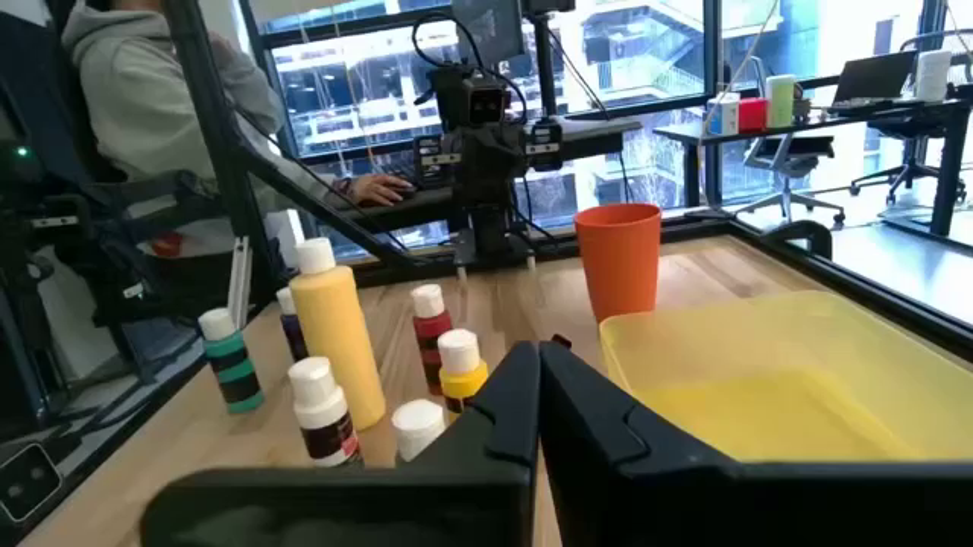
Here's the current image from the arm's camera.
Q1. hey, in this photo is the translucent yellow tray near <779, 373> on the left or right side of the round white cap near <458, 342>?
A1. Right

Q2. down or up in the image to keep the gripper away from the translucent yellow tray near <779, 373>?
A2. Up

